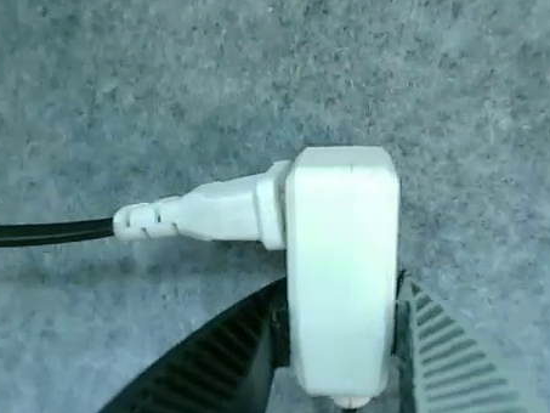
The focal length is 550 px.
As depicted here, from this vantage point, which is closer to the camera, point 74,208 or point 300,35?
point 300,35

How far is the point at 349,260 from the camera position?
0.109 meters

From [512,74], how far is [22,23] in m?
0.132

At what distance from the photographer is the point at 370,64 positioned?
0.133m

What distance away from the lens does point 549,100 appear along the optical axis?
0.121 metres

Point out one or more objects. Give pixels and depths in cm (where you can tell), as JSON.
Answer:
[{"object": "white plug", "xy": [213, 208], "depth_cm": 12.9}, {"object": "black cord", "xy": [16, 233]}, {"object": "white outlet socket block", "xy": [342, 259], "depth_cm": 11.0}]

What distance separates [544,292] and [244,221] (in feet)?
0.234

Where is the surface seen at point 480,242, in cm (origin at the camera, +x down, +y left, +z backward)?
(0.8, -4.9, -12.7)

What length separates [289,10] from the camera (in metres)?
0.138

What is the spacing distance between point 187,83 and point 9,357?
99 millimetres

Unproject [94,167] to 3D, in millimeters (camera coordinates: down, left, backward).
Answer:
(-11, 50, -158)

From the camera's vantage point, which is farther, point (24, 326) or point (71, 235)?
point (24, 326)

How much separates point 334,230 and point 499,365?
0.039 meters

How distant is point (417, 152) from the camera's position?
131mm

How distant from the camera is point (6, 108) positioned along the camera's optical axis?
0.165m

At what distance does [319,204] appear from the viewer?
0.109 metres

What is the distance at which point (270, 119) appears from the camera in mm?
141
